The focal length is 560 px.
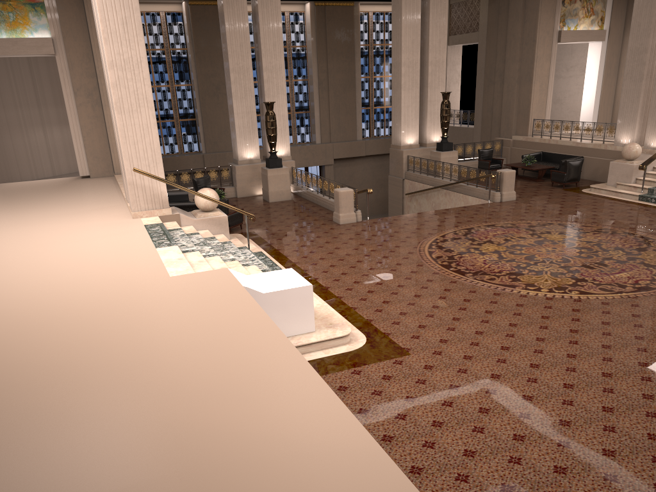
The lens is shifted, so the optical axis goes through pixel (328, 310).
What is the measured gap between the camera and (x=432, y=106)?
19.6 metres

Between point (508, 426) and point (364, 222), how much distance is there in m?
8.99

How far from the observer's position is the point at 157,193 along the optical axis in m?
10.9

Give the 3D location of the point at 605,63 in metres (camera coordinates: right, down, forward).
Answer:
(10.70, -9.52, 21.75)

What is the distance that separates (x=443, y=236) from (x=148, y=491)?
32.9 ft

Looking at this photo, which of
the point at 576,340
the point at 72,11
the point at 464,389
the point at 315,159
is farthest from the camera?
the point at 315,159

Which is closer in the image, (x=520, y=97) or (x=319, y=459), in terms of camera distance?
(x=319, y=459)

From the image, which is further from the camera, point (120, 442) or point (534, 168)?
point (534, 168)

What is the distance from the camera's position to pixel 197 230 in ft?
37.4

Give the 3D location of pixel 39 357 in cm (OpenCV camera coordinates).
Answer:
(-270, 44, 529)

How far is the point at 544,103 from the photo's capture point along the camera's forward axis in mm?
20440

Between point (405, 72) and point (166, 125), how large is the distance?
10.3 metres

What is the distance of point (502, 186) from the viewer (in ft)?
50.6

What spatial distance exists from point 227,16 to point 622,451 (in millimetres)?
15695

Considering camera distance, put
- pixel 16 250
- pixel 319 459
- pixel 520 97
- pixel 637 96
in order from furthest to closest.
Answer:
pixel 520 97 > pixel 637 96 > pixel 16 250 > pixel 319 459

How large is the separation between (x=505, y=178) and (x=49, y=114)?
17190 millimetres

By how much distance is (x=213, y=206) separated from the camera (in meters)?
11.6

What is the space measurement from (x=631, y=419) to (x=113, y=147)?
568 inches

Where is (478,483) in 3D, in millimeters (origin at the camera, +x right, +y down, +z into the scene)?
(1296, 1483, 4849)

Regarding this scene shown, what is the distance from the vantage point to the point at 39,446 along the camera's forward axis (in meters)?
3.96

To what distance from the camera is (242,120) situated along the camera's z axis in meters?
17.3

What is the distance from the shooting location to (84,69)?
15.2 m

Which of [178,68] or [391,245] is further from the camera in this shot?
[178,68]
